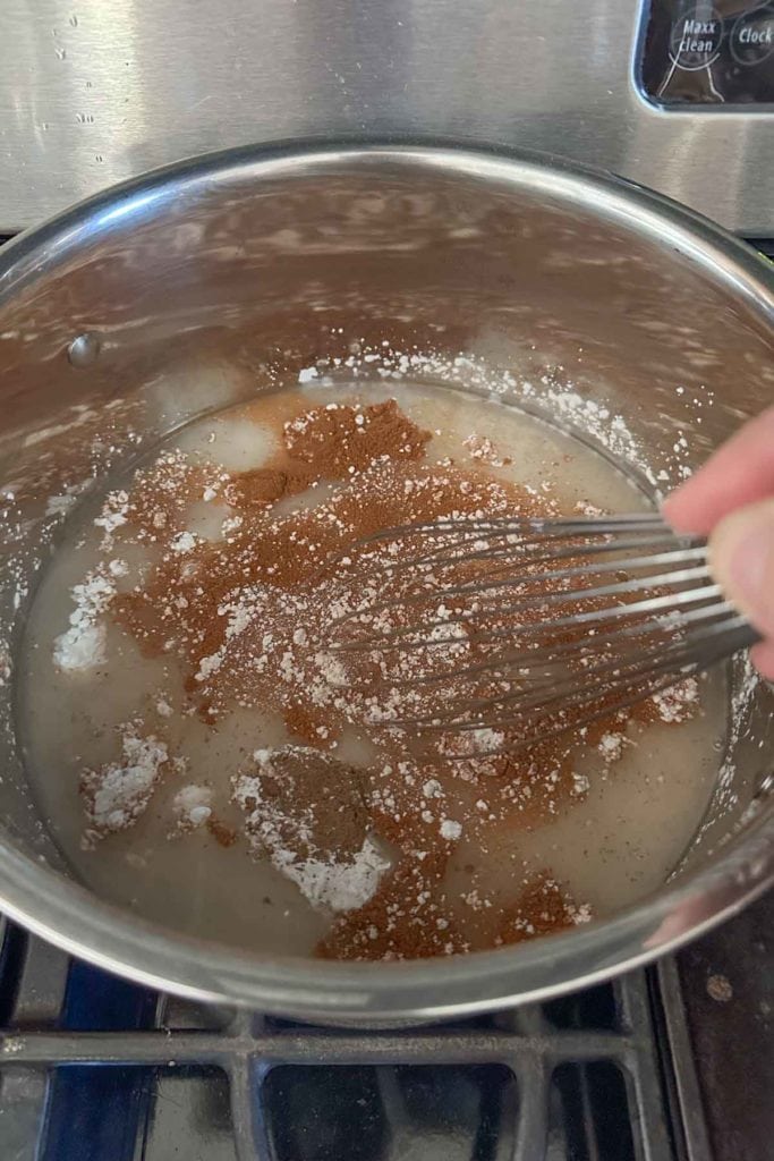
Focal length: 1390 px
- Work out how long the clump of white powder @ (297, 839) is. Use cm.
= 4.5
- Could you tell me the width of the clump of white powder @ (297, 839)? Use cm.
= 3.1
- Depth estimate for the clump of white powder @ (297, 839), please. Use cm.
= 35.1
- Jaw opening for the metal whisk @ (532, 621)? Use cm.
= 6.0
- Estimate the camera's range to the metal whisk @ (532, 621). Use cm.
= 38.7
